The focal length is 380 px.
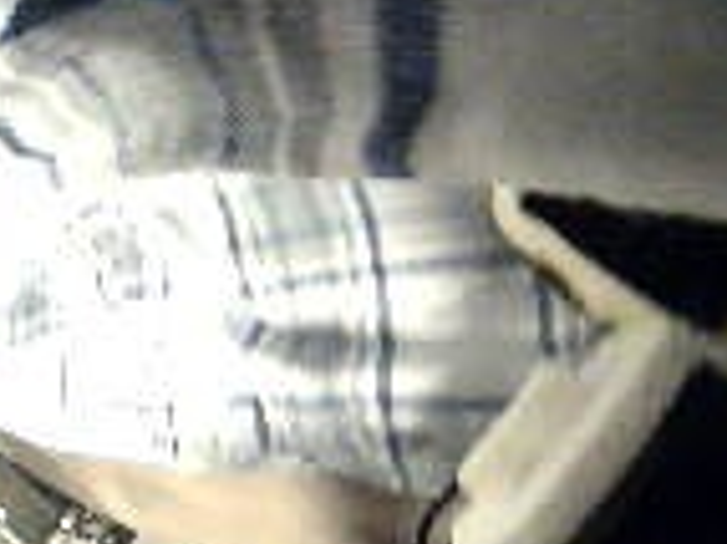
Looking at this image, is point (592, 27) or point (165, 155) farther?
point (165, 155)

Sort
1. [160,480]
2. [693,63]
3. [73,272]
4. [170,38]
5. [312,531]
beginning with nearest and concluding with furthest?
1. [693,63]
2. [170,38]
3. [73,272]
4. [312,531]
5. [160,480]

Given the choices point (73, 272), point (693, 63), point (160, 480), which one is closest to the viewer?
point (693, 63)

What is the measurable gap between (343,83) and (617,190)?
2.58 inches

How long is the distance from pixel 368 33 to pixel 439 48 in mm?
15

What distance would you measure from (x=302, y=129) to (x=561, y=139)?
0.058 meters

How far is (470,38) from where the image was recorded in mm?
72

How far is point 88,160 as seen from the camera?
99 mm

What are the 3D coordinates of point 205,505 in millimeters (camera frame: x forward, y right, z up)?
(211, -106, -146)

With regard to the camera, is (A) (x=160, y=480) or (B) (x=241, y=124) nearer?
(B) (x=241, y=124)

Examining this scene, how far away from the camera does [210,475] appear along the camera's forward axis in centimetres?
18.6

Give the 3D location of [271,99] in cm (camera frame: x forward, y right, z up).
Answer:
(8.9, -2.2, 4.1)

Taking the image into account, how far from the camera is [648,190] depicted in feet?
0.237

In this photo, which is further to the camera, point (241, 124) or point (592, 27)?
point (241, 124)

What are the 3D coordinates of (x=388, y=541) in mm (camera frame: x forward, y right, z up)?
(171, 11, -141)

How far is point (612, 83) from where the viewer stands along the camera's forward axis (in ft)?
0.217

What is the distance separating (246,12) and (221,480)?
0.682 feet

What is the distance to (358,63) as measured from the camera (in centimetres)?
8.0

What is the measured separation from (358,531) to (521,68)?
0.209m

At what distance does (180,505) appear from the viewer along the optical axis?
0.740ft

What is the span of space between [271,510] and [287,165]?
0.187m

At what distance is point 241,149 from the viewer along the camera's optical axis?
0.096 meters

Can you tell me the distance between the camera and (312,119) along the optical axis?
0.088 metres
